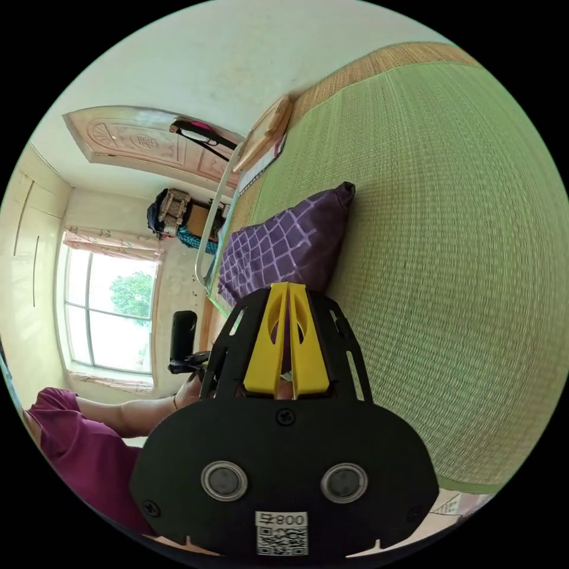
How far off is the spot at pixel x=418, y=393 from whoever took this picture?
a. 28.3cm
b. 13.9cm
c. 57.5cm
b
Please compute the straight-line distance between the spot at pixel x=343, y=299 and the spot at pixel x=418, y=393.
a. 31.5cm
b. 17.4cm
b
what is distance of the spot at pixel x=323, y=181 to the camera
a. 22.2cm
b. 34.1cm
c. 52.4cm
b
Let me check the distance from the spot at pixel x=380, y=300 to the spot at pixel x=240, y=274.
a. 63.2cm
b. 35.4cm
b
Can you tell how far the spot at pixel x=240, y=274 is from the camera?
a. 84.8cm
b. 44.6cm
c. 23.4cm
d. 12.3cm
b
